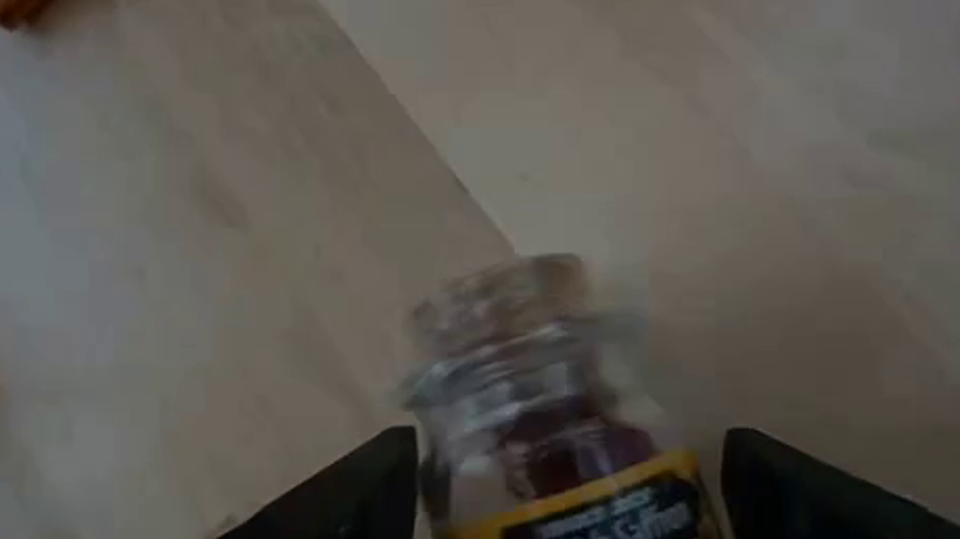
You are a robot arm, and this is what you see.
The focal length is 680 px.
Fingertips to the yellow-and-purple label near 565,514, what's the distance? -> Approx. 2.7 cm.
